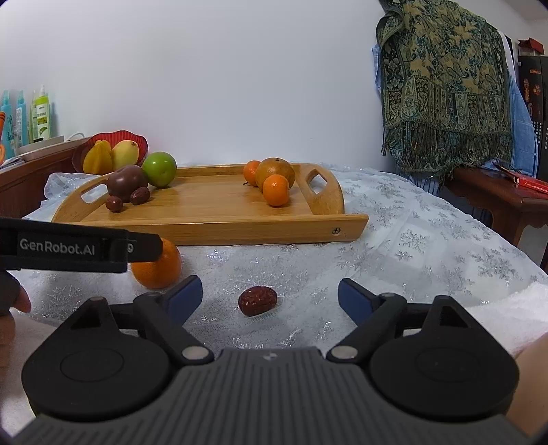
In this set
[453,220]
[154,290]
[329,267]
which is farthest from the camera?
[453,220]

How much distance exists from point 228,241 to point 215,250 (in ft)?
0.046

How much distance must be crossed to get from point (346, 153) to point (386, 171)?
0.159 meters

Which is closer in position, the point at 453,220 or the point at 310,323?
the point at 310,323

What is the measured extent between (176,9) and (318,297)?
2.806ft

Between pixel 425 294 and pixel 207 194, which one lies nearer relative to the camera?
pixel 425 294

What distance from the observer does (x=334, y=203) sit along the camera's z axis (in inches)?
10.02

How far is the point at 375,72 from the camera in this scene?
2.128ft

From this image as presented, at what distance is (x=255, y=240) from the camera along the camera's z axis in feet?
0.754

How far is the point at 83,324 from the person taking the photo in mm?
64

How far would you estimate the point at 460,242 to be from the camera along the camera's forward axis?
0.242m

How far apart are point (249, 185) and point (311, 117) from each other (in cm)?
43.9

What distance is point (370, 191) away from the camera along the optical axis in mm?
397

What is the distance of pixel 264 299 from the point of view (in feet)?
0.520

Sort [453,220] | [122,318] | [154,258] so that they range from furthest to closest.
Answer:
[453,220], [154,258], [122,318]

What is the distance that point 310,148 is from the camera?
74.5 cm

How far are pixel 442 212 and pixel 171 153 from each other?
28.29 inches

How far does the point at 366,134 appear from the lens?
2.405ft

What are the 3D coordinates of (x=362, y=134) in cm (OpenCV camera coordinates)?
(28.3, -26.4, 73.3)

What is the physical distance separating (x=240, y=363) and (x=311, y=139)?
0.745m

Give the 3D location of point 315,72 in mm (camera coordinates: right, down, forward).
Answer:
(128, -431, 656)

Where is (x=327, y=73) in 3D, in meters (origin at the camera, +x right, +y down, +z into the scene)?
(0.164, -0.433, 0.658)

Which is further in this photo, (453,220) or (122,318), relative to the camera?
(453,220)
